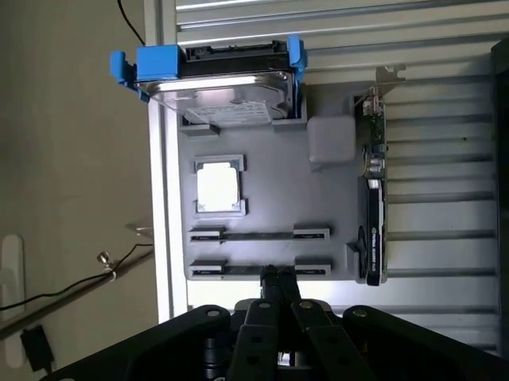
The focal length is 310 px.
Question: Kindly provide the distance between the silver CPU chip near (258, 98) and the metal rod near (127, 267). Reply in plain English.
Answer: My estimate is 49.0 cm.

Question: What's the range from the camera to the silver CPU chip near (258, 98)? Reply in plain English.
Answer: It's roughly 22.2 cm from the lens.

